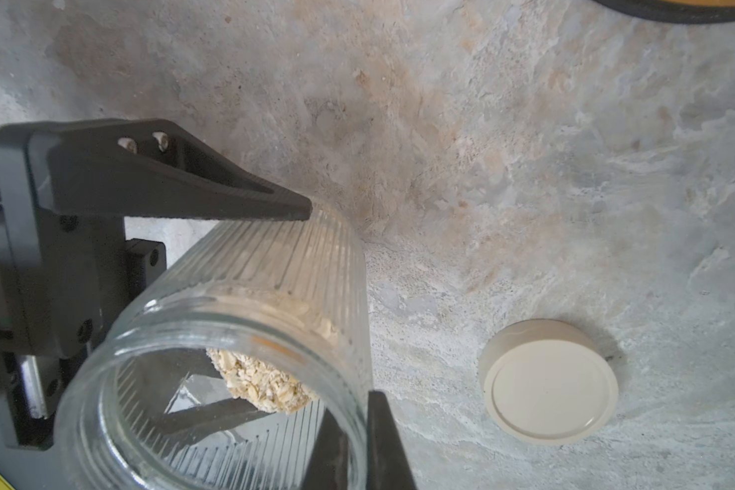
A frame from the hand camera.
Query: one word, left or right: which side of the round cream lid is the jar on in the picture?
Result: Left.
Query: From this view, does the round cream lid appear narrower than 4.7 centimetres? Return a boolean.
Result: False
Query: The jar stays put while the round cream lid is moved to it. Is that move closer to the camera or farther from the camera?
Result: Closer.
